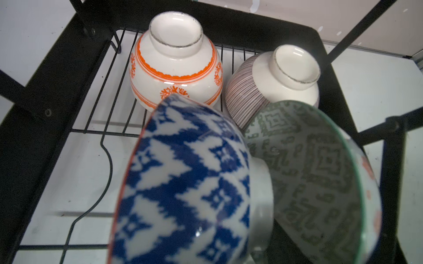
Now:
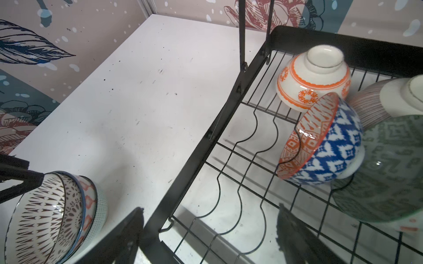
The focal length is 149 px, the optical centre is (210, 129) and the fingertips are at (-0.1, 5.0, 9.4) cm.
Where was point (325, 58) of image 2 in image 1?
[178, 33]
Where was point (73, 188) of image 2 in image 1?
out of view
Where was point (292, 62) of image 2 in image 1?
[138, 44]
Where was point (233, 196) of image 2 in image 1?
out of view
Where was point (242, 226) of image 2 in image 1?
out of view
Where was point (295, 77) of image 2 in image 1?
[146, 68]
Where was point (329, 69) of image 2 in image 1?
[188, 48]
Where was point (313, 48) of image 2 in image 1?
[158, 19]
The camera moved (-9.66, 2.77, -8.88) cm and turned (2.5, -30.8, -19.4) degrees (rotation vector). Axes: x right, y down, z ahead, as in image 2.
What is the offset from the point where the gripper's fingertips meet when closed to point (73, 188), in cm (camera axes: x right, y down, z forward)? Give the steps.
In image 1: out of view, so can't triangulate
Estimated depth ≈ 19.7 cm
Right of the camera ≈ -18.4 cm
Down from the camera ≈ 7.3 cm
Offset = (right, down, depth) - fingertips = (-18.4, 7.3, 19.7) - (-0.1, 5.0, 9.4) = (-18.3, 2.3, 10.3) cm
If I closed now, would that point be between the fingertips? no
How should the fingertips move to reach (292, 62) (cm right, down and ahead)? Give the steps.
In image 1: (138, 44)
Lens distortion: small
Corrected for the turn = (138, 44) rotated by (-2.5, 30.8, 19.4) degrees = (250, 52)
Disparity in x = 250 - 292 = -42 px
Pixels from centre = 250 - 210 = 40 px
Depth = (focal length · move right - pixels from centre · move ahead) / disparity = (149 · (-9.66) - 40 · (-8.88)) / (-42) = (-1439.34 - (-355.2)) / (-42) = -1084.14 / (-42) = 25.8 cm
Right of the camera ≈ 14.3 cm
Down from the camera ≈ -11.0 cm
Offset = (right, down, depth) - fingertips = (14.3, -11.0, 25.8) - (-0.1, 5.0, 9.4) = (14.4, -16.0, 16.4) cm
If I closed now, would that point be between the fingertips? no
